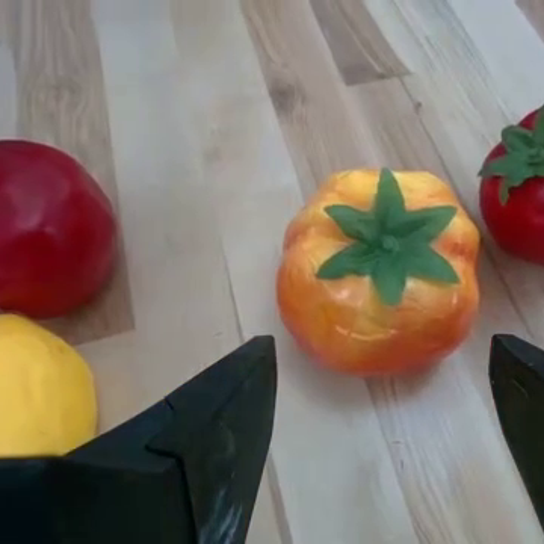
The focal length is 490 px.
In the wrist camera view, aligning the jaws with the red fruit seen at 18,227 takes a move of 12.6 cm left and 1.2 cm up.
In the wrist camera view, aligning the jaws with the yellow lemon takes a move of 11.7 cm left and 3.8 cm down.
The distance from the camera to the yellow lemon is 15.8 cm.
